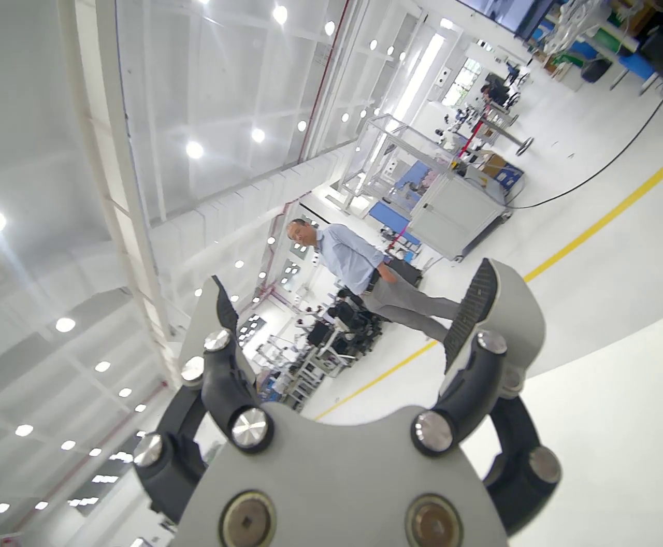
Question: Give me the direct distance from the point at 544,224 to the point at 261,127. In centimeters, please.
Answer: 413.5 centimeters

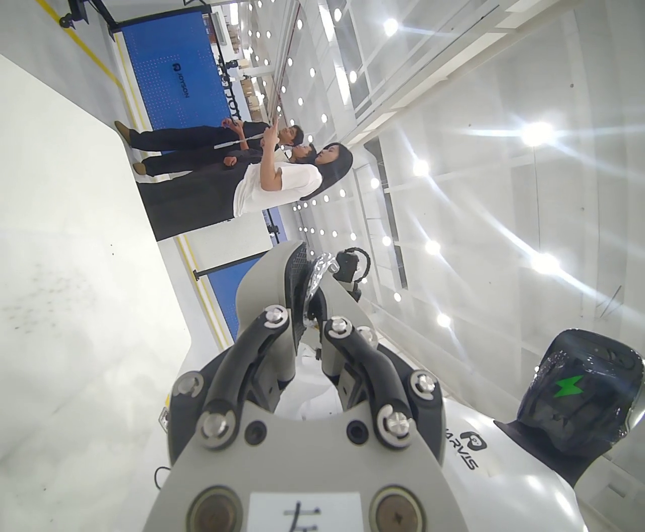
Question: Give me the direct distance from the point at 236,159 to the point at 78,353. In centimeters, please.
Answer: 185.5 centimeters

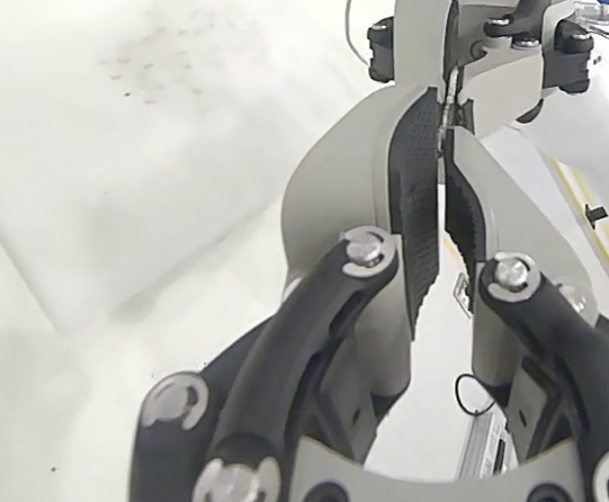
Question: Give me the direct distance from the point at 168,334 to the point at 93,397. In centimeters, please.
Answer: 4.6 centimeters

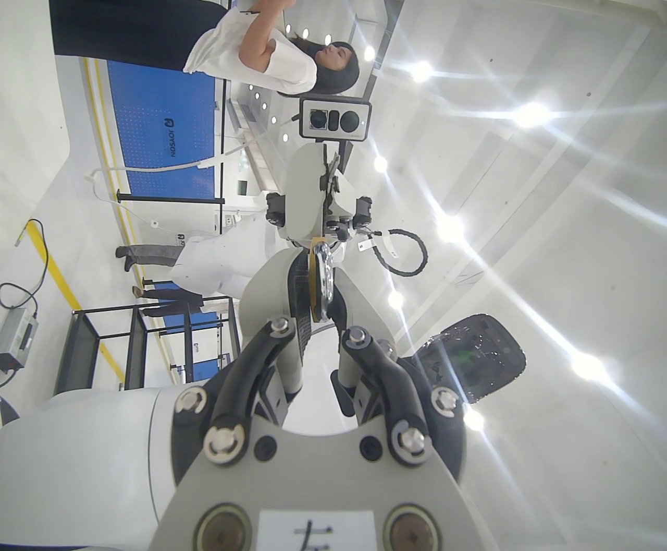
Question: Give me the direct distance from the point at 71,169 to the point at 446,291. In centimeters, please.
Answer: 394.7 centimeters

